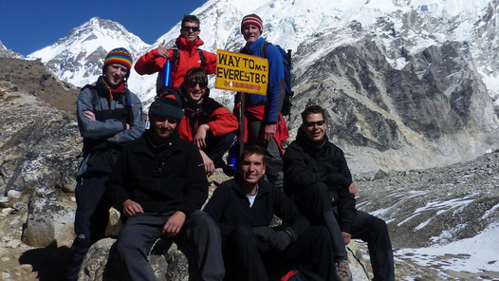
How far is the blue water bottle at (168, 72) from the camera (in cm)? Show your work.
Opposite edges: (168, 59), (166, 87)
True size ≈ 36.9 cm
Apparent size = √((168 - 166)² + (87 - 59)²) = 28 px
Focal length ≈ 440 px
Distance = focal length × true size / apparent size = 440 × 36.9 / 28 = 579.9 cm
